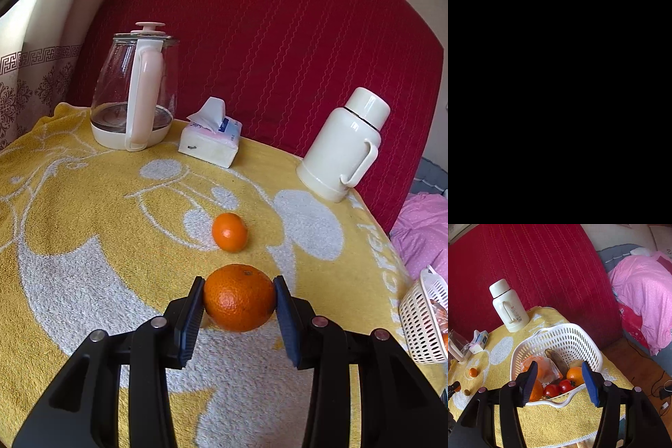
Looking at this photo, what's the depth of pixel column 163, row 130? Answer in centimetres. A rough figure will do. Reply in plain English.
Relative to the camera, pixel column 163, row 130 sits at a depth of 32 centimetres.
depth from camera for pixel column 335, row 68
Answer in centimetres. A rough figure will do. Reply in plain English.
Seen from the camera, pixel column 335, row 68 lies at a depth of 60 centimetres.
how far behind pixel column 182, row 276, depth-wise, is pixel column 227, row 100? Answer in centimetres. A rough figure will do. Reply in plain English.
Relative to the camera, pixel column 227, row 100 is deeper than pixel column 182, row 276 by 47 centimetres.
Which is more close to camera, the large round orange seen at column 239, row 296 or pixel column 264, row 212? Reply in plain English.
Between the large round orange seen at column 239, row 296 and pixel column 264, row 212, the one that comes first in depth is the large round orange seen at column 239, row 296.
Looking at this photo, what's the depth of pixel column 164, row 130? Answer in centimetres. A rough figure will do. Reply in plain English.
Relative to the camera, pixel column 164, row 130 sits at a depth of 32 centimetres.
